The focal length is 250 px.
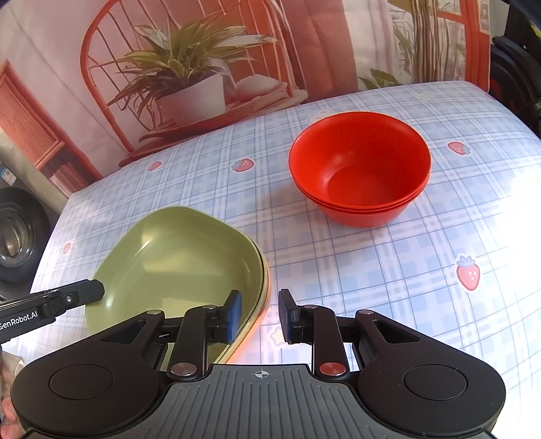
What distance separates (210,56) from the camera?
1.216 feet

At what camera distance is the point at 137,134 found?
0.496 metres

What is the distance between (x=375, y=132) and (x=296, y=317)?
0.639ft

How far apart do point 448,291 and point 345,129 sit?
0.172m

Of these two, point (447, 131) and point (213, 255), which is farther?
point (447, 131)

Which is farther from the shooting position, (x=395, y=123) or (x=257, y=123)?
(x=257, y=123)

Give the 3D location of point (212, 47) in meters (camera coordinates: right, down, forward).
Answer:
(-0.084, -0.338, 0.357)

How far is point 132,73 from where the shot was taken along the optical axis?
1.218ft

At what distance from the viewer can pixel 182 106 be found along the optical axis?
452 mm

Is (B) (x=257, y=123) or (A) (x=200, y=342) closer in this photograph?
(A) (x=200, y=342)

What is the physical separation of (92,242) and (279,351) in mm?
338

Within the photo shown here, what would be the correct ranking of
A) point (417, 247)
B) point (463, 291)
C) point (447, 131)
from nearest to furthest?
point (463, 291) → point (417, 247) → point (447, 131)

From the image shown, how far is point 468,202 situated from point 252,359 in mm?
244

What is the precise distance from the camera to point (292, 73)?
1.384ft

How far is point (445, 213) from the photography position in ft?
0.610

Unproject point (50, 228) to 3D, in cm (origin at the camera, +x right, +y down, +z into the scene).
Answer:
(-114.3, -3.9, 104.5)

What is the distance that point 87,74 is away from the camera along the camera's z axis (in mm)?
344

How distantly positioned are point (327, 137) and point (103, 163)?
1.859 feet

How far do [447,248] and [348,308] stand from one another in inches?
4.01

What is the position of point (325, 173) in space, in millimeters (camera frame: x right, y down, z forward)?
(64, -59, 232)

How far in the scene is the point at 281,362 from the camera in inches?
6.81

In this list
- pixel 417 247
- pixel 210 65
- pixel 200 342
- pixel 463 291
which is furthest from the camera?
pixel 210 65

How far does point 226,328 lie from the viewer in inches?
3.43
